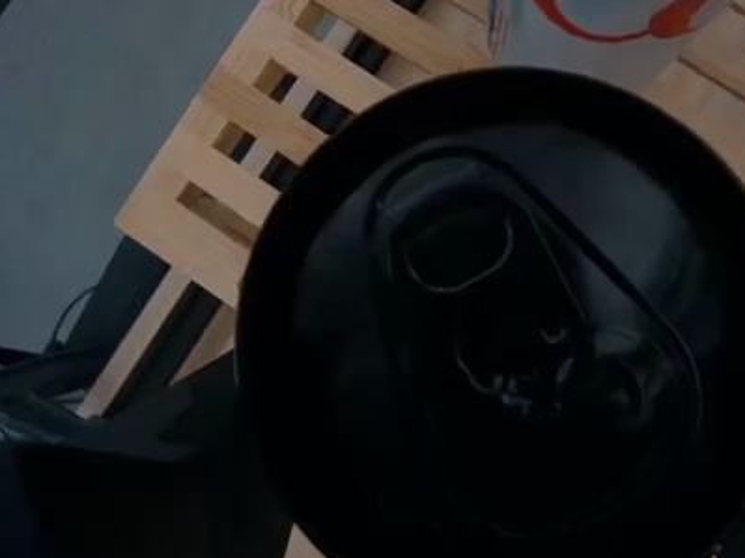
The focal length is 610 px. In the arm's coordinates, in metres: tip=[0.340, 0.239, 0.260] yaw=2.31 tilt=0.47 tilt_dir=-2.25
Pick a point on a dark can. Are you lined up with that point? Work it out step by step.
Dark can: pixel (516, 310)
Spot straight below the gripper: (502, 342)
Offset right in the image ~ 0.000 m
Offset up in the image ~ 0.006 m
Image right, in the arm's axes = (cos(yaw), sin(yaw)) = (cos(2.31), sin(2.31)) = (-0.674, 0.739)
Image up, in the arm's axes = (-sin(yaw), cos(yaw)) = (-0.739, -0.674)
Move = offset right * image right + offset up * image up = 0.000 * (-0.674, 0.739) + 0.006 * (-0.739, -0.674) = (-0.004, -0.004) m
Target = tip + move = (0.340, 0.239) + (-0.004, -0.004) = (0.336, 0.235) m
Distance to move = sqrt((-0.004)**2 + (-0.004)**2) = 0.006 m
Lined up (within 0.02 m)? 0.006 < 0.02, so yes
